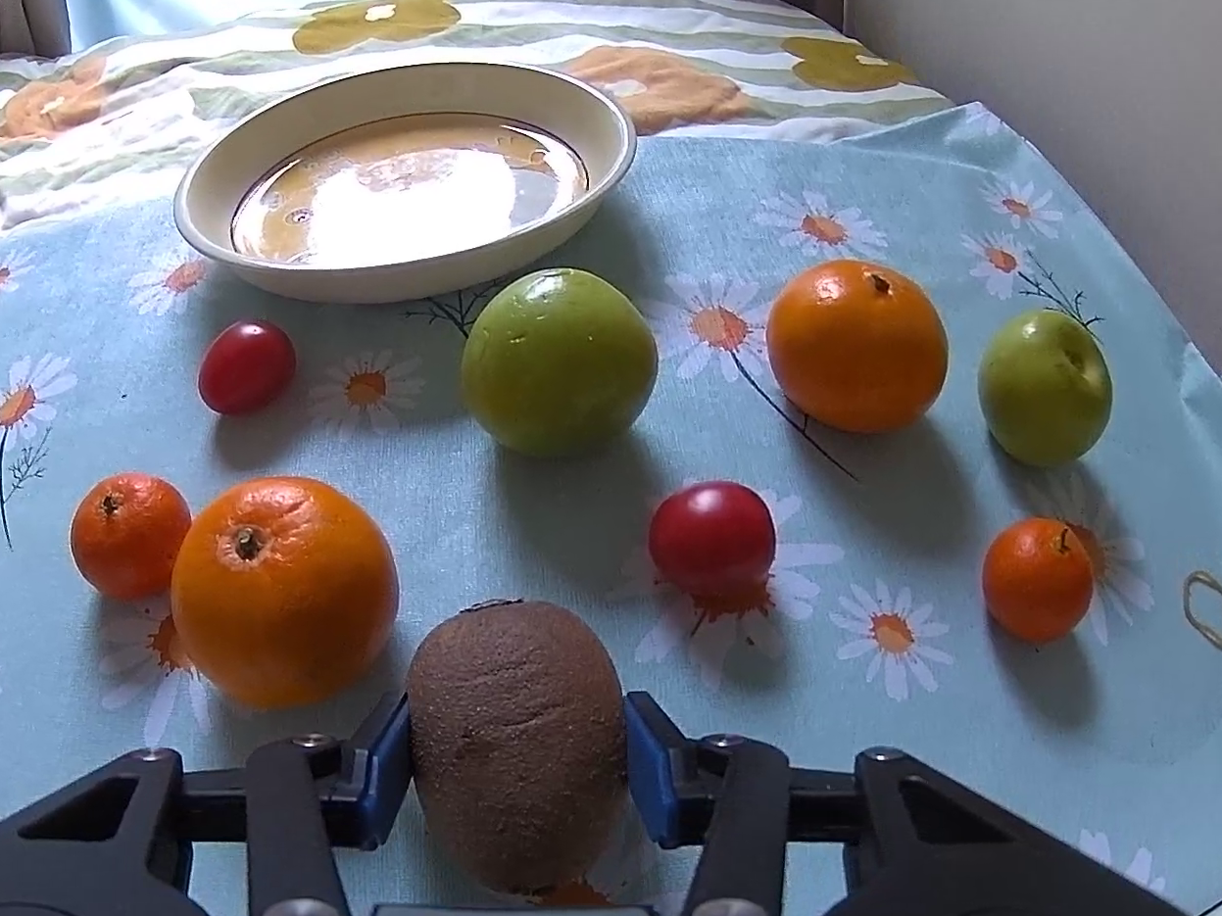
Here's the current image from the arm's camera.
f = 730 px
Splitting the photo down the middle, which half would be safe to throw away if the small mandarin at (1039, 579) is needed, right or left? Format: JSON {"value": "left"}
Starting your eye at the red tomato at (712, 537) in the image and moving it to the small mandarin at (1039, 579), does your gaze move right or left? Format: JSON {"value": "right"}
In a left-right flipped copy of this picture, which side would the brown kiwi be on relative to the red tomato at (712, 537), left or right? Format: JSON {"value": "right"}
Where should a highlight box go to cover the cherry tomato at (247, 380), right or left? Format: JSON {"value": "left"}
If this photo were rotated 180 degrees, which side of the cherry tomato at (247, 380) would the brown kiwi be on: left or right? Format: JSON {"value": "left"}
